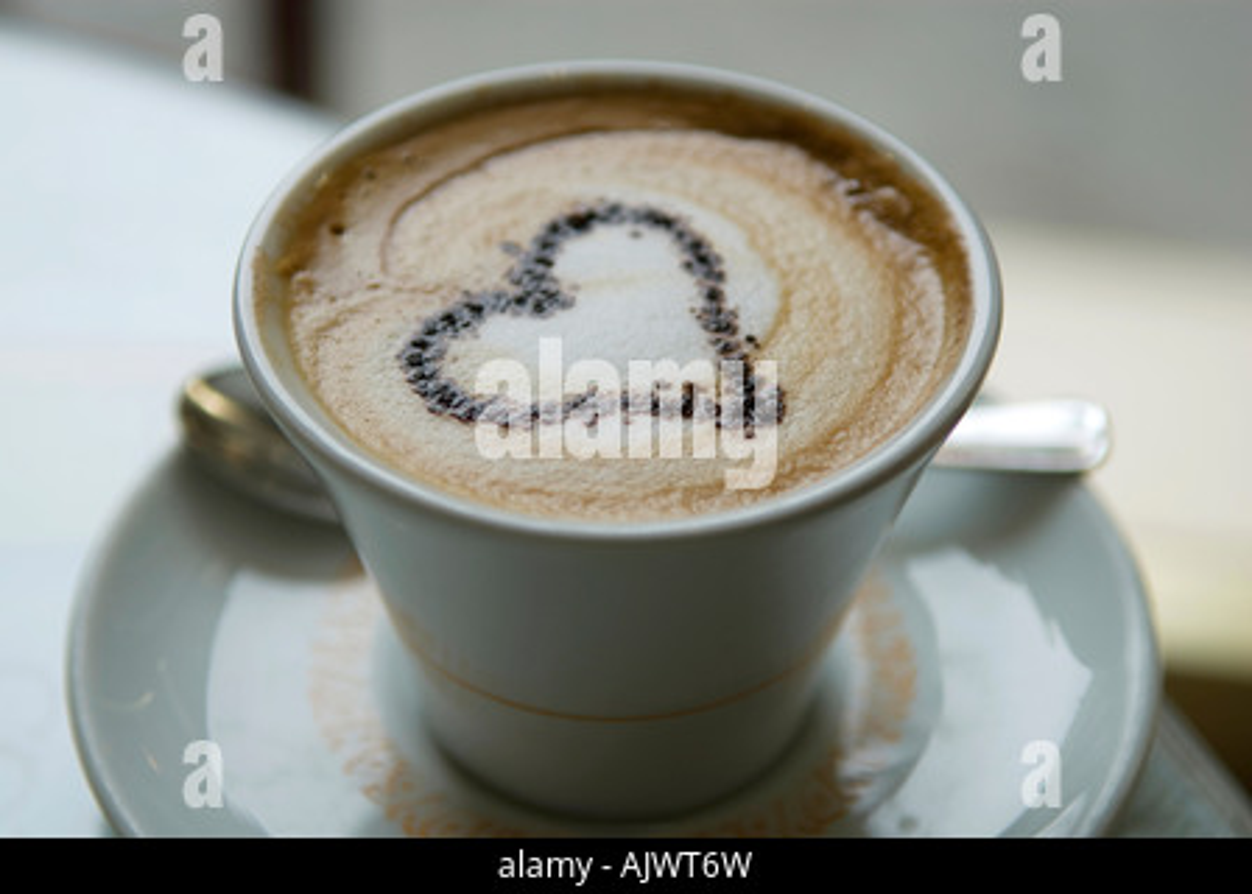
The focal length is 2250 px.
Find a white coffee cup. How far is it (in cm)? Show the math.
Position in the image: (610, 599)
Opposite edges: (387, 107), (733, 789)
Size in pixels = √((733 - 387)² + (789 - 107)²) = 765 px
True size ≈ 9.1 cm
Depth = focal length · true size / size in pixels = 2250 · 9.1 / 765 = 26.8 cm
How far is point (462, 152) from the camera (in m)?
0.306
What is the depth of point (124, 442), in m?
0.344
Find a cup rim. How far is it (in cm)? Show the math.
Position in the image: (649, 529)
Opposite edges: (236, 283), (996, 333)
Size in pixels = √((996 - 236)² + (333 - 283)²) = 762 px
True size ≈ 8.7 cm
Depth = focal length · true size / size in pixels = 2250 · 8.7 / 762 = 25.7 cm
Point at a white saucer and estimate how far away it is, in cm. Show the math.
Position in the image: (881, 747)
Opposite edges: (68, 680), (1158, 680)
Size in pixels = 1158 - 68 = 1090 px
True size ≈ 14.5 cm
Depth = focal length · true size / size in pixels = 2250 · 14.5 / 1090 = 29.9 cm
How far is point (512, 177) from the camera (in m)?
0.303
